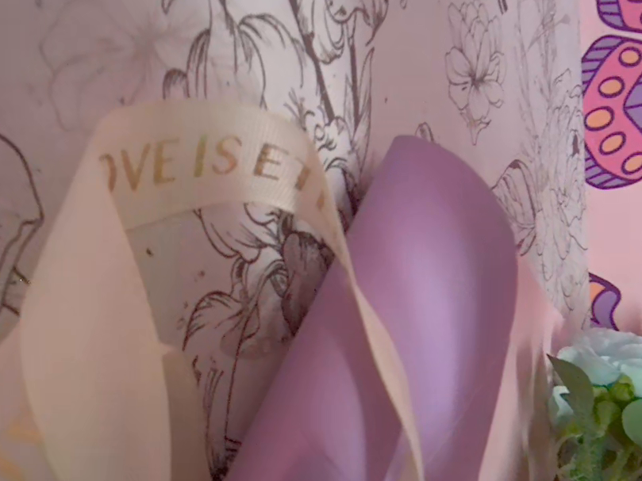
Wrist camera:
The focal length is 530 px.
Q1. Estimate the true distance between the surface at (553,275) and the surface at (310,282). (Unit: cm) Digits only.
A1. 24.4

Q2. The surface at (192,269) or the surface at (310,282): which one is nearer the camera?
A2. surface at (192,269)

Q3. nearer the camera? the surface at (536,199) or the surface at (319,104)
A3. surface at (319,104)

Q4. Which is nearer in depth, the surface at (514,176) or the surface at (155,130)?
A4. surface at (155,130)

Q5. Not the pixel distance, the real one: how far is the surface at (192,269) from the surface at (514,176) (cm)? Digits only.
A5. 22.6

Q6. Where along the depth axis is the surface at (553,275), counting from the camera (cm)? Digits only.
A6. 37.3

